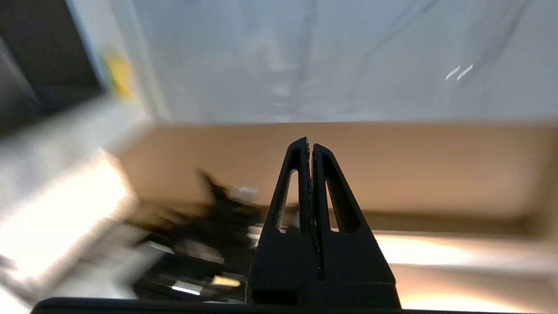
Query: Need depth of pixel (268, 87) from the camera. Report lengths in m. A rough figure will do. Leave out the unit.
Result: 0.71
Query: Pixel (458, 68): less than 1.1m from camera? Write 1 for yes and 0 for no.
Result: 1
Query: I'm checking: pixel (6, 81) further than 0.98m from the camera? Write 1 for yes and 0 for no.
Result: 0
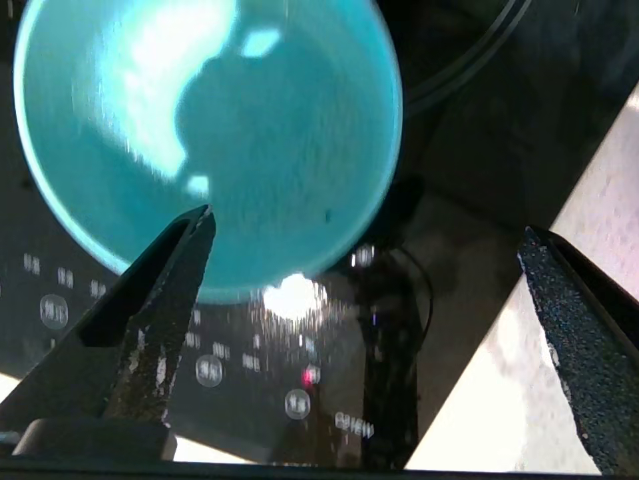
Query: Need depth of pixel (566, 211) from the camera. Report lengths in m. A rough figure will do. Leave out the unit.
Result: 0.20
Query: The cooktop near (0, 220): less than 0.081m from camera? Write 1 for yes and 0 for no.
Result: 0
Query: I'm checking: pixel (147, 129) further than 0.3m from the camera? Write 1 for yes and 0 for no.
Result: 0
